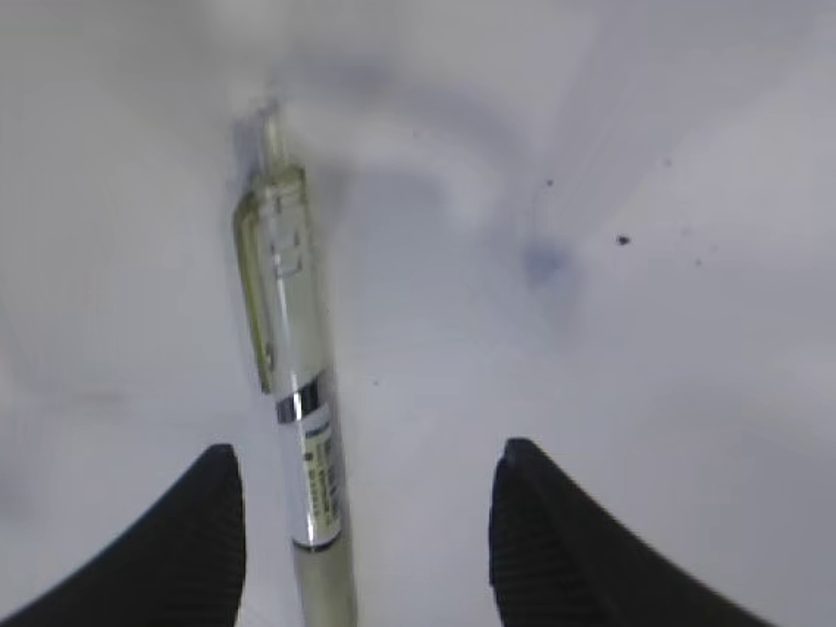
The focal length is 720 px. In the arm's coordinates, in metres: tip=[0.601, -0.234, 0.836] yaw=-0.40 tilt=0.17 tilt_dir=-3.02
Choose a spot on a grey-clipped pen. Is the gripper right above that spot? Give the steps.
Grey-clipped pen: pixel (272, 215)
Where the gripper would land: (385, 343)
Offset right in the picture: about -0.022 m
Offset up in the picture: about 0.031 m
Picture right, in the arm's axes = (cos(yaw), sin(yaw)) = (cos(-0.40), sin(-0.40)) = (0.921, -0.389)
Picture up, in the arm's axes = (-sin(yaw), cos(yaw)) = (0.389, 0.921)
Move = offset right * picture right + offset up * picture up = -0.022 * (0.921, -0.389) + 0.031 * (0.389, 0.921) = (-0.008, 0.037) m
New position = tip + move = (0.601, -0.234) + (-0.008, 0.037) = (0.593, -0.197) m
Length of the move = sqrt((-0.008)^2 + 0.037^2) = 0.038 m
Lined up (within 0.02 m)? 0.038 >= 0.02, so no
